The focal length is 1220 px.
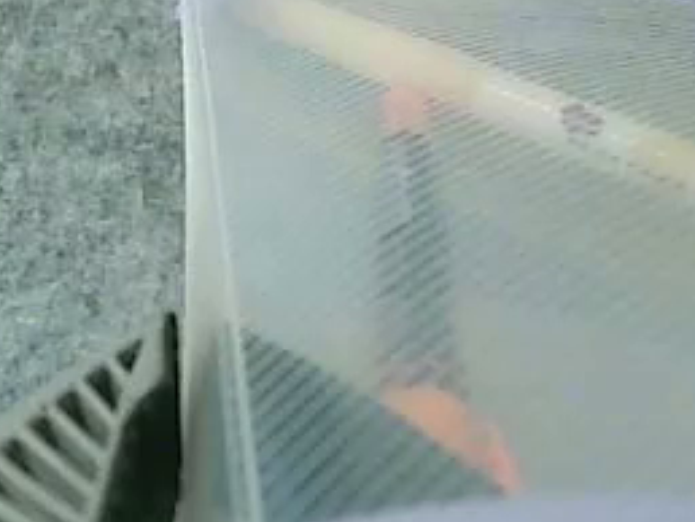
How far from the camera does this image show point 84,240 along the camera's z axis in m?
0.231

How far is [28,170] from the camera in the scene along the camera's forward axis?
0.751 ft

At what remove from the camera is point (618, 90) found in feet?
0.770

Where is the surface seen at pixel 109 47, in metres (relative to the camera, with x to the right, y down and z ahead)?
(-0.046, -0.041, 0.231)

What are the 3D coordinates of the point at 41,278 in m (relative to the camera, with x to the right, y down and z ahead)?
(-0.058, 0.003, 0.229)

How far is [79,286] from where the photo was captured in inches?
9.07

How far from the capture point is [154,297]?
0.764 ft

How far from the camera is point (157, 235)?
9.19 inches

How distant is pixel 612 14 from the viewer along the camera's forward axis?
243 millimetres

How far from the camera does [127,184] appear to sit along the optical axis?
0.232 metres

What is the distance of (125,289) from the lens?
0.761 feet
